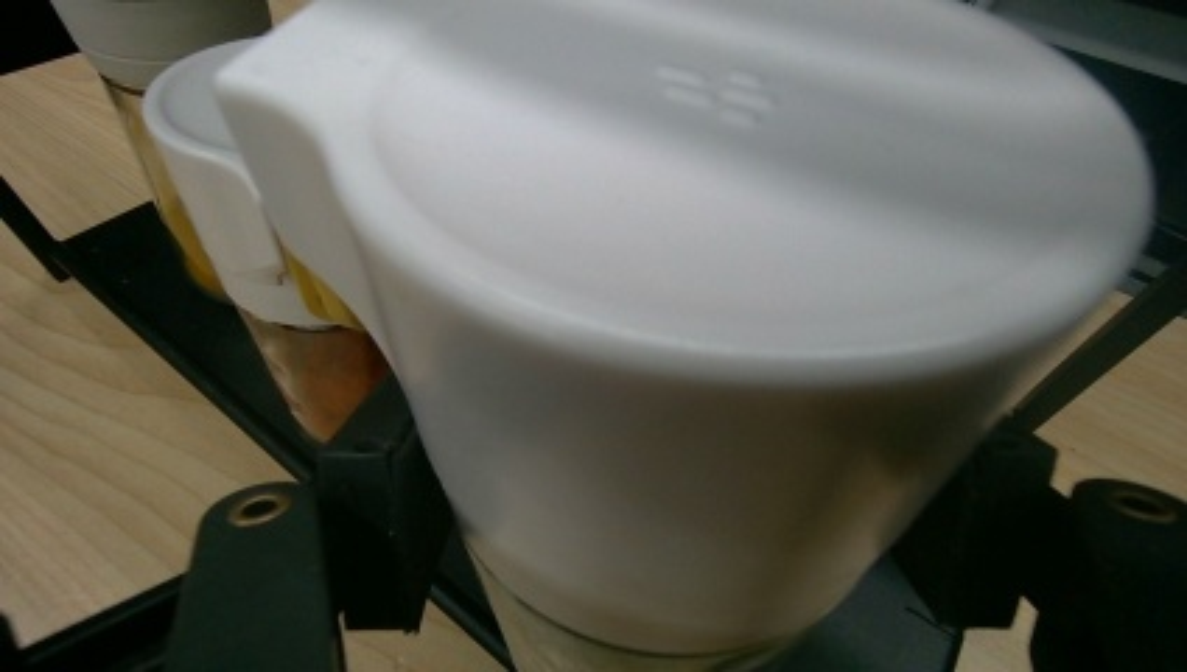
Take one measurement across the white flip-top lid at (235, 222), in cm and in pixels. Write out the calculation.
Physical size ≈ 6.2 cm
Edge pixels: (191, 56), (261, 318)
Size in the image = √((261 - 191)² + (318 - 56)²) = 271 px
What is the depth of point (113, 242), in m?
0.281
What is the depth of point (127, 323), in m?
0.247
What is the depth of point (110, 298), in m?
0.253
